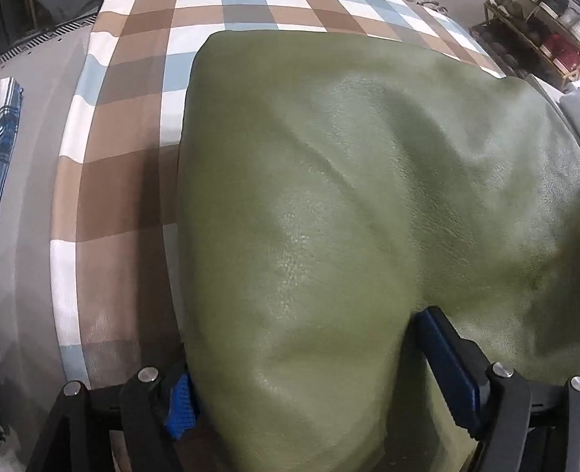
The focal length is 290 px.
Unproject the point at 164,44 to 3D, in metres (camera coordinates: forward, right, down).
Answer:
(0.204, -0.117, -0.167)

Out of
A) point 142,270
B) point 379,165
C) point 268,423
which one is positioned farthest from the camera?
point 142,270

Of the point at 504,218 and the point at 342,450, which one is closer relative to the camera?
the point at 342,450

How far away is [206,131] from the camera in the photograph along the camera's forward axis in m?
0.09

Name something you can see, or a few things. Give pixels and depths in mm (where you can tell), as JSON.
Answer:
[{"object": "shoe rack", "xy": [553, 21]}, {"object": "counter", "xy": [132, 69], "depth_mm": 186}, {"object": "green garment", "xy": [371, 197], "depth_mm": 96}]

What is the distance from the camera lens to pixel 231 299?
75mm

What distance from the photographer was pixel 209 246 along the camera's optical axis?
0.08 metres

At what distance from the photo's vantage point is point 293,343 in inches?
2.99

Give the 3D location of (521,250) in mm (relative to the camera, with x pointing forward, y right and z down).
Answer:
(105, 106, 7)

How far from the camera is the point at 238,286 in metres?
0.08

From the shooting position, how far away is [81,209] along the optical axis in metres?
0.14

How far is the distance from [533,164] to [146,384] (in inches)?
7.38

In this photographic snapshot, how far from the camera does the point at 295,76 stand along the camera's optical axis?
9.5cm

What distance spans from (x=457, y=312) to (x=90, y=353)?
175 mm

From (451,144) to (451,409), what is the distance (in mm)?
97

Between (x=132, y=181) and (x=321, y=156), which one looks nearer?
(x=321, y=156)

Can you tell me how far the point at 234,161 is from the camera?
8.6cm

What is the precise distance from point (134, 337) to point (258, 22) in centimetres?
29.5
